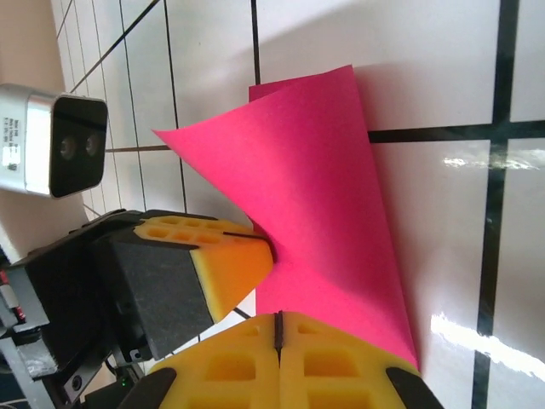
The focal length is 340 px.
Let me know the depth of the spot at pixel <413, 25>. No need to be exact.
4 inches
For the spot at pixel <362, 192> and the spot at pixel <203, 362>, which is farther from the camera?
The spot at pixel <362, 192>
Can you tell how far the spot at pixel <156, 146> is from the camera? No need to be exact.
11 inches
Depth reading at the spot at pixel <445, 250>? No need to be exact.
4 inches
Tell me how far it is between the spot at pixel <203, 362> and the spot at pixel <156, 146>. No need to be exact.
9 inches
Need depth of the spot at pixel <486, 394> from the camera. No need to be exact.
4 inches
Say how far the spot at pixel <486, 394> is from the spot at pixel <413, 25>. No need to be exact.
4 inches
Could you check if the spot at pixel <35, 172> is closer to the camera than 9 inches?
Yes
